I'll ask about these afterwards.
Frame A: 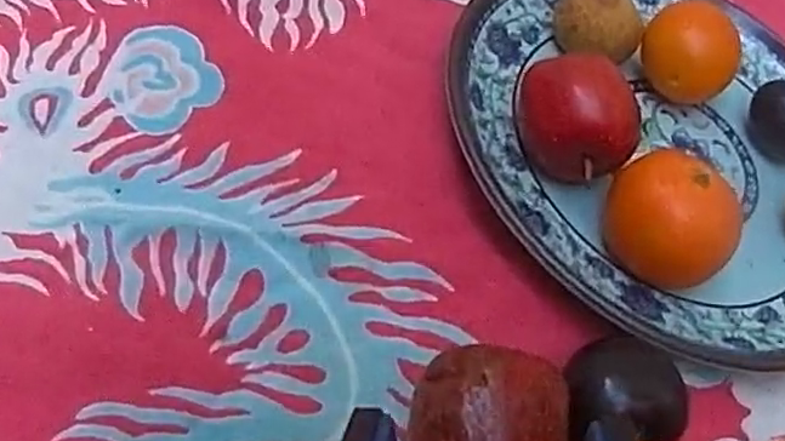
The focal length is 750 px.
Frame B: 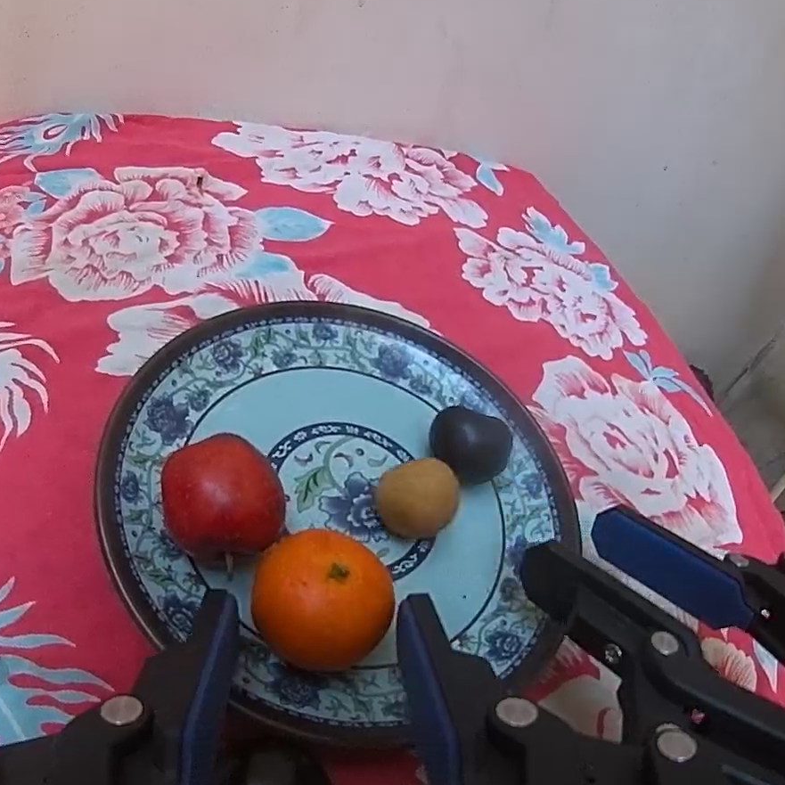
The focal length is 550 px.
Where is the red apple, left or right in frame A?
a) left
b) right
b
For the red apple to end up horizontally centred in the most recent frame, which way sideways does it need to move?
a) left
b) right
b
